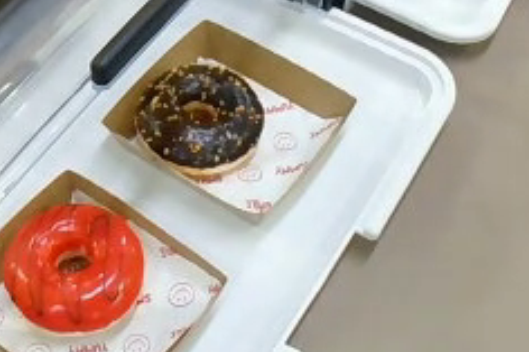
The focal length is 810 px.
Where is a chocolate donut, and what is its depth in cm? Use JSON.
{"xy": [200, 117], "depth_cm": 58.5}
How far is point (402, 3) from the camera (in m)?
0.669
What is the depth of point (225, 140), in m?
0.576
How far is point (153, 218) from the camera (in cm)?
56.8
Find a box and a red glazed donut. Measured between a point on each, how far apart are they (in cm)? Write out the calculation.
Box: at (310, 113), depth ~ 62.0 cm
Red glazed donut: at (75, 258), depth ~ 51.8 cm
Difference in the image plane ~ 19.3 cm
Depth difference = 62.0 - 51.8 = 10.2 cm
Distance = sqrt(difference in the image plane**2 + depth difference**2) = sqrt(19.3**2 + 10.2**2) = 21.8 cm
